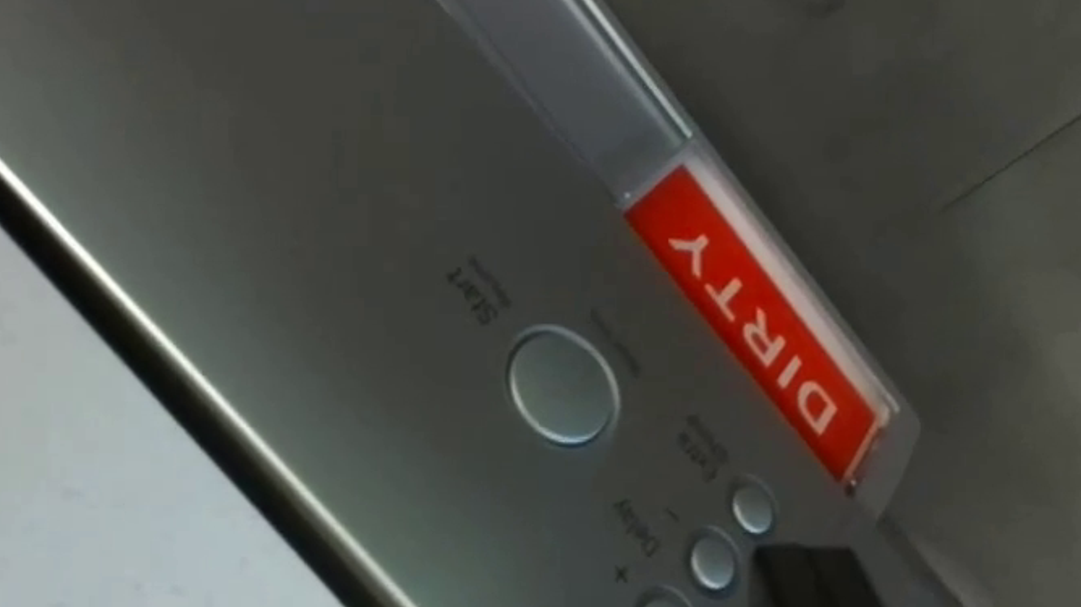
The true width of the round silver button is 22 mm.
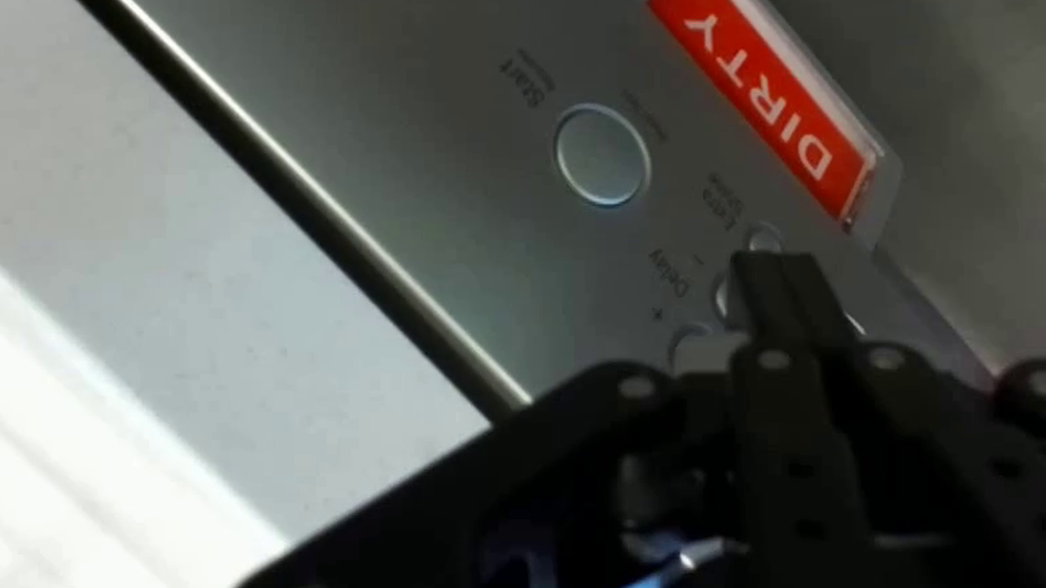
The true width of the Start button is 22 mm.
